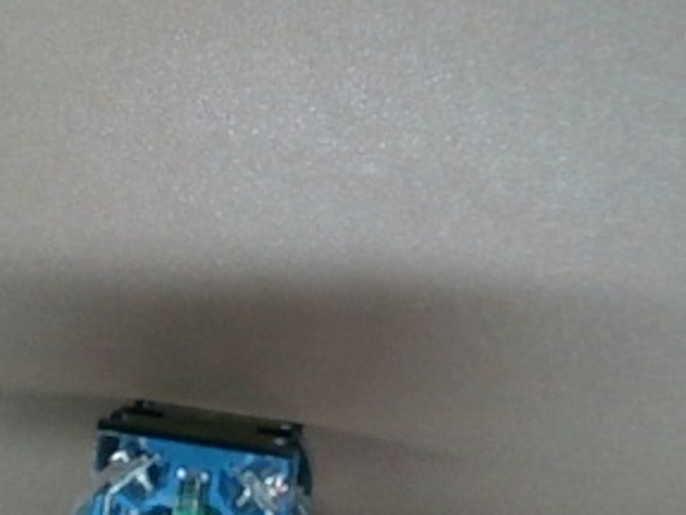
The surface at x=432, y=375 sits 16.9 centimeters from the camera.
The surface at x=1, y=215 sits 16.7 centimeters from the camera.
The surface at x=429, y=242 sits 16.9 centimeters from the camera.
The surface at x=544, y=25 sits 16.8 centimeters from the camera.
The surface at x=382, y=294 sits 16.9 centimeters from the camera.
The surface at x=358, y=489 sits 16.9 centimeters from the camera.
